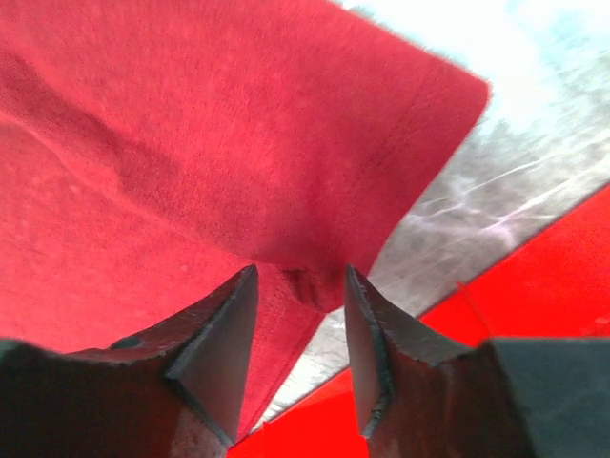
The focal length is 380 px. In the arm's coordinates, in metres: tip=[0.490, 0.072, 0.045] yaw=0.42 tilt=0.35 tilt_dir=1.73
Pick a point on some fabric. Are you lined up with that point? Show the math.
Fabric: at (189, 140)
Going straight down, the gripper lands at: (297, 250)
Gap right in the image ≈ -0.038 m
Gap up in the image ≈ 0.050 m
Image right, in the arm's axes = (cos(yaw), sin(yaw)) = (cos(0.42), sin(0.42)) = (0.913, 0.408)
Image up, in the arm's axes = (-sin(yaw), cos(yaw)) = (-0.408, 0.913)
Move = gap right · image right + gap up · image up = -0.038 · (0.913, 0.408) + 0.050 · (-0.408, 0.913) = (-0.055, 0.030) m
New position = tip + move = (0.490, 0.072) + (-0.055, 0.030) = (0.435, 0.102) m
Length of the move = √((-0.055)² + 0.030²) = 0.063 m
Lined up (within 0.02 m)? 0.063 ≥ 0.02, so no
